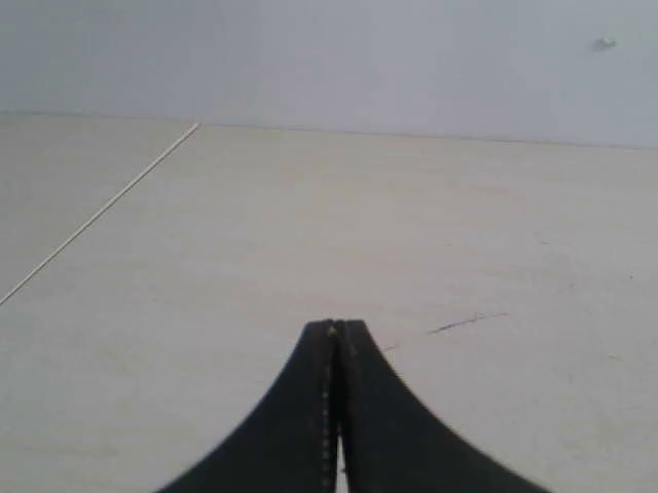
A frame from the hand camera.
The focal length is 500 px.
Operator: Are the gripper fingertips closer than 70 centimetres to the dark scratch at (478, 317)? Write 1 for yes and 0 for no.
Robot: 1
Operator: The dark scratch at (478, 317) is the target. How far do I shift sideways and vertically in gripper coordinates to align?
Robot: right 11.6 centimetres and down 13.5 centimetres
